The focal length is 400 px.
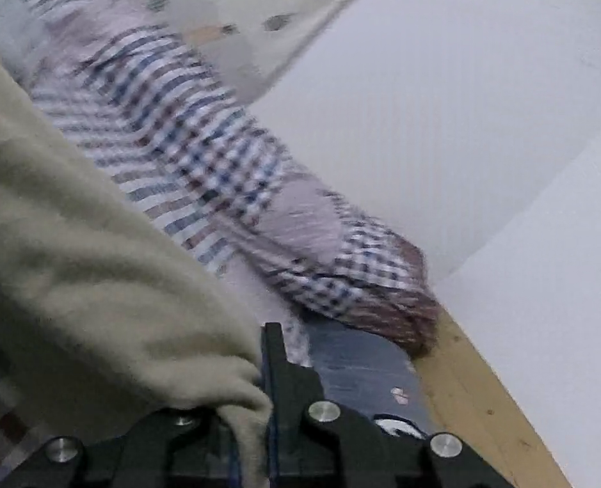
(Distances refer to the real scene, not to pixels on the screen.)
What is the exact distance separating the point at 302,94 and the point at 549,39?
1190 millimetres

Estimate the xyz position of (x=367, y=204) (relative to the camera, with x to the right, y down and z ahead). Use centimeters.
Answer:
(25.9, -15.2, 151.0)

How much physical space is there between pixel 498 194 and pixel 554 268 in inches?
18.26

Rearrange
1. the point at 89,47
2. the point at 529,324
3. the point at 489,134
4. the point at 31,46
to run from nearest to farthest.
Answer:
the point at 31,46, the point at 89,47, the point at 529,324, the point at 489,134

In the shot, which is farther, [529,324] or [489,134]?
[489,134]

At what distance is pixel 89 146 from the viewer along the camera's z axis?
28.30 inches

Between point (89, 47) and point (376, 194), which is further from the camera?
point (376, 194)

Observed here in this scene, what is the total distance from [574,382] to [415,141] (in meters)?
1.04

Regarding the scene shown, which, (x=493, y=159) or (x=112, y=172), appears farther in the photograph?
(x=493, y=159)

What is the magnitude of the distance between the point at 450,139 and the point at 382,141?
0.29 m

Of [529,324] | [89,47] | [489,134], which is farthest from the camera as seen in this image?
[489,134]

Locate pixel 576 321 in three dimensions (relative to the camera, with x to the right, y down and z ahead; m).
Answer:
(0.793, 0.220, 0.901)

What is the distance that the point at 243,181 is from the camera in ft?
3.36

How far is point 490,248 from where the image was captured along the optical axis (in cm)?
153.7

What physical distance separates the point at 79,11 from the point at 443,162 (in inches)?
54.72

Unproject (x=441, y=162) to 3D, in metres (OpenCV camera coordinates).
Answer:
(0.569, -0.319, 1.476)

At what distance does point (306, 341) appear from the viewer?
111.9 cm

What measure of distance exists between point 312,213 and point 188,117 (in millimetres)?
429

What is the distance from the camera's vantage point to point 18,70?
1.847 feet

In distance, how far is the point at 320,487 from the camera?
71 mm

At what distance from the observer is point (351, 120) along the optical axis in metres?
1.44

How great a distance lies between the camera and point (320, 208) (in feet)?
3.70

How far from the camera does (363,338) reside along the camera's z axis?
3.660 ft
